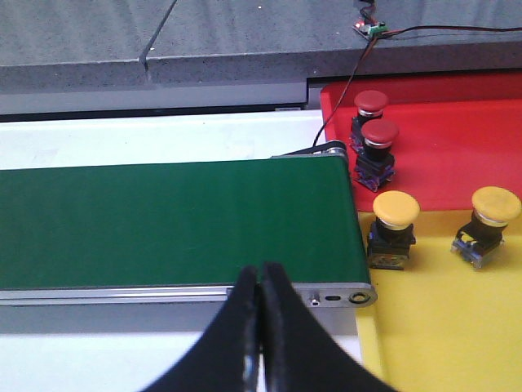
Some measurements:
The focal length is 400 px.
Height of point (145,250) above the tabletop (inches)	3
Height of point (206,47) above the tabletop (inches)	4
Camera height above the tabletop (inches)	13
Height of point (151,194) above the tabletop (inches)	3
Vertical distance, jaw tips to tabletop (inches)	9
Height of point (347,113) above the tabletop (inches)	0
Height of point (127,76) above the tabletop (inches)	3
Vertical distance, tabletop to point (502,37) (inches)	4
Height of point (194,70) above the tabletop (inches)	3
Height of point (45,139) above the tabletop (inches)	0
